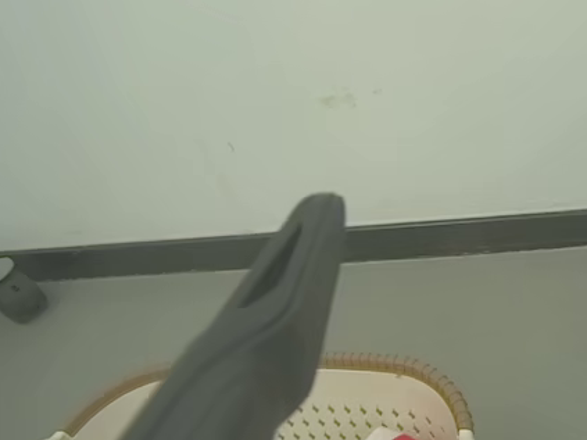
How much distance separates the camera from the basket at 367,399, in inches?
~19.5 inches
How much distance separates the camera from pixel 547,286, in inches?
~25.4 inches
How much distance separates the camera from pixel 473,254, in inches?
~28.2 inches
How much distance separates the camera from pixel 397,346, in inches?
~26.2 inches
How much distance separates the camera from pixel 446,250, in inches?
~28.5 inches
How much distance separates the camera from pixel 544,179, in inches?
~24.8 inches
